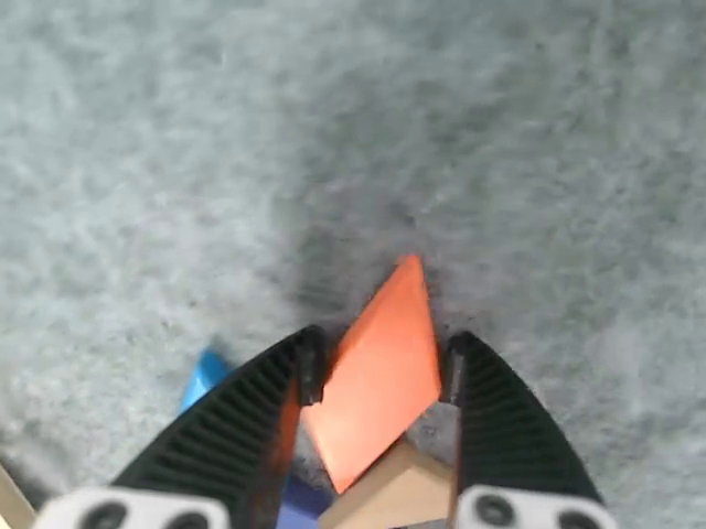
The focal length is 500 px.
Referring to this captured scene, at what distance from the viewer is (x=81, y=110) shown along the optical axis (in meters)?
0.09

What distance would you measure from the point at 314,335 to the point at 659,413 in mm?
87

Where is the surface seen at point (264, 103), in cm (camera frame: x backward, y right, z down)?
(-8.9, -1.8, -2.9)

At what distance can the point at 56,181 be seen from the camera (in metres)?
0.10

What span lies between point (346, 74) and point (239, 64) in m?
0.02

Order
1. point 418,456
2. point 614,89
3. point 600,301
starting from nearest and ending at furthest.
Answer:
point 614,89, point 600,301, point 418,456

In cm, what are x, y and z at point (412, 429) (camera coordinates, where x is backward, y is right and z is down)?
(-13.1, 1.3, 4.3)

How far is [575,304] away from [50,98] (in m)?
0.11

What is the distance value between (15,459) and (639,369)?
0.556 ft

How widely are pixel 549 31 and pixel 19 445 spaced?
166mm

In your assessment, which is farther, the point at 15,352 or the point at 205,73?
the point at 15,352

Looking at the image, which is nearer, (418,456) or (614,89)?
(614,89)

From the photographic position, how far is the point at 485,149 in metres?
0.09

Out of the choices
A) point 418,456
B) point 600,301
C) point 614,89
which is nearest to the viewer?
point 614,89

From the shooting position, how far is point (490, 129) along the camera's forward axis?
0.295 ft

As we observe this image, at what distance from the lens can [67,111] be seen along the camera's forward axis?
3.60 inches

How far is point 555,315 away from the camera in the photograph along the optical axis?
0.359 ft

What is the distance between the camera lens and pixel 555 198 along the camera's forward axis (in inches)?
3.78

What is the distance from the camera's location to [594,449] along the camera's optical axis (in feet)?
0.43

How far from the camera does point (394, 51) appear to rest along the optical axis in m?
0.08

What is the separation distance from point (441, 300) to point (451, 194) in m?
0.03

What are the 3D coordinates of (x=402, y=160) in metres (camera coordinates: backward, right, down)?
(-0.093, 0.007, -0.020)

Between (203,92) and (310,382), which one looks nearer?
(203,92)
